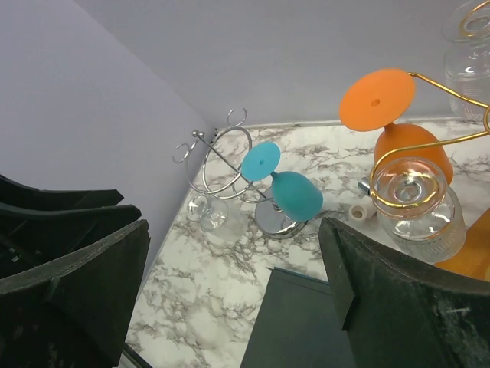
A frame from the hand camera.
How far ahead, along the approach direction, is the orange goblet from the gripper fingers (mm)?

178

What left-right shift would put the TCP in line with the orange goblet (mm)? Count right as positive.

+139

